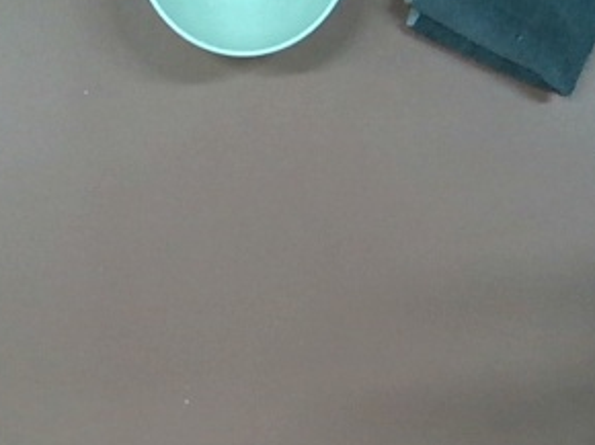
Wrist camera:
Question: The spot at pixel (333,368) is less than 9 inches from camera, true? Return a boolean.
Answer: False

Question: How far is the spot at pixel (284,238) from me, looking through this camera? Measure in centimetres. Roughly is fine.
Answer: 52 centimetres

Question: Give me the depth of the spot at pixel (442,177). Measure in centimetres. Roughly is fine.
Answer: 52 centimetres

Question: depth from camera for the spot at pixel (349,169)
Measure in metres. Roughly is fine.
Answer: 0.52 metres

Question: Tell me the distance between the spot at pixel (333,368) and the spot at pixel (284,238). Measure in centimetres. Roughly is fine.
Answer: 9 centimetres

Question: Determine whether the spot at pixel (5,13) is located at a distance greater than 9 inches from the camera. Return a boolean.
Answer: True

